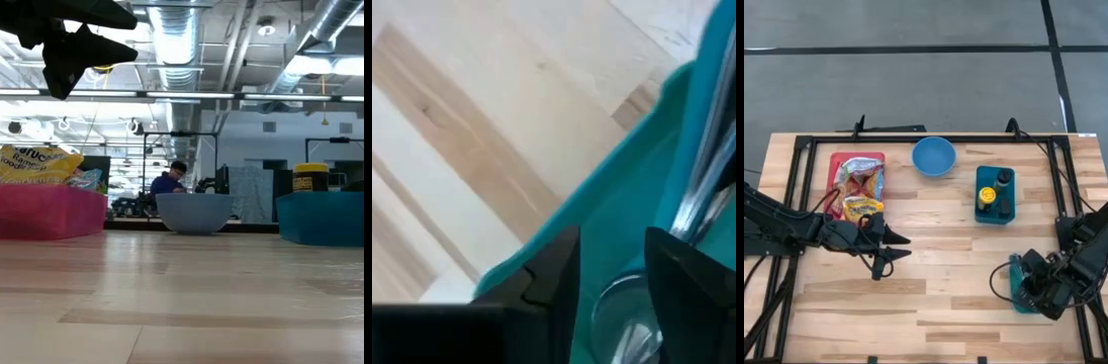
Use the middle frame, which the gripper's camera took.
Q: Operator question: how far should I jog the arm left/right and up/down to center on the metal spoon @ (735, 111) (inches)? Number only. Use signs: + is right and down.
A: [1.5, -1.6]
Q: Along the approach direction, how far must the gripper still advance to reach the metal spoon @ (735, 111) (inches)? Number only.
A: 0.5
